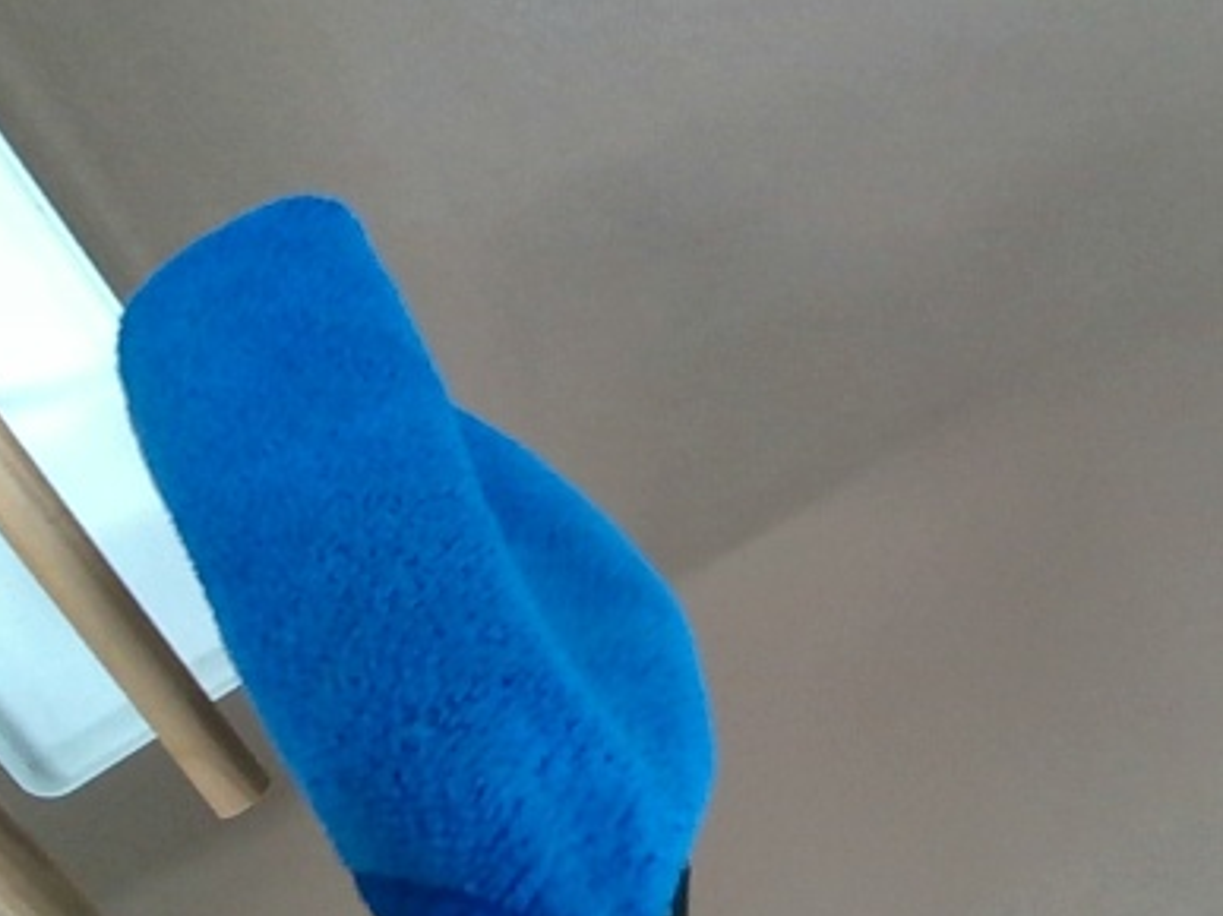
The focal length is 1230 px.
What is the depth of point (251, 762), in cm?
30.9
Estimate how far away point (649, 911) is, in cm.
12.6
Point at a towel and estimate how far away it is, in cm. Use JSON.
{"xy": [462, 661], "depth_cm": 12.7}
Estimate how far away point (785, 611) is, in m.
0.453
